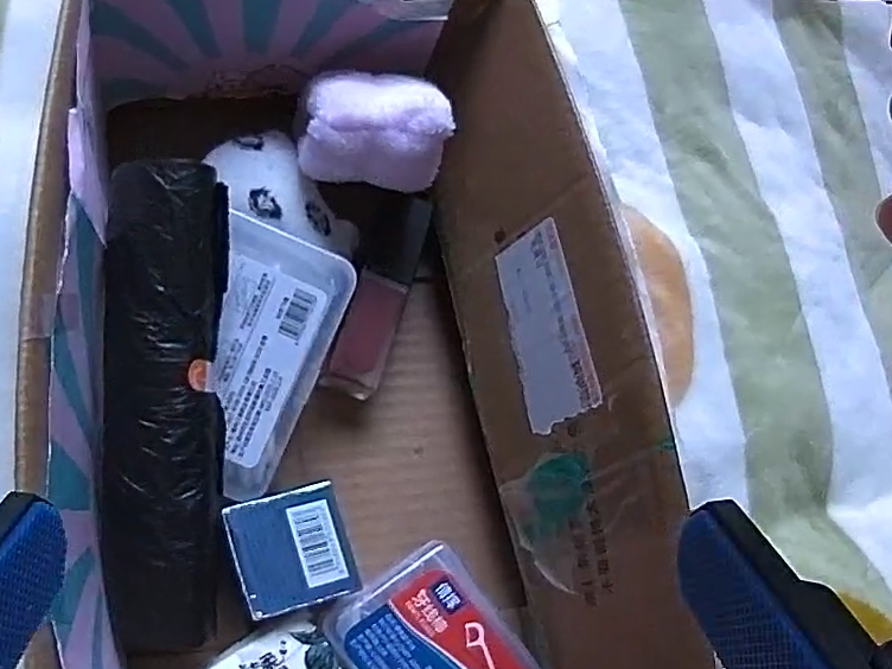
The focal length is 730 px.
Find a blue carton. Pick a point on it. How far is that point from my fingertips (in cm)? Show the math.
Where the fingertips would meet: at (373, 485), depth ≈ 13.1 cm
Blue carton: at (291, 546), depth ≈ 22.0 cm
Forward = object depth - fingertip depth = 22.0 - 13.1 = 8.9 cm
Right of the fingertips ≈ -2.6 cm
Down from the fingertips ≈ 4.4 cm
Straight-line distance = sqrt(forward^2 + right^2 + down^2) = sqrt(8.9^2 + (-2.6)^2 + 4.4^2) = 10.3 cm
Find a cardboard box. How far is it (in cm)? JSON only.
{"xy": [515, 433], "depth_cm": 25.2}
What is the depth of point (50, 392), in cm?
16.5
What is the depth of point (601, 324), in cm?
22.0
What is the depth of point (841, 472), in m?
0.346
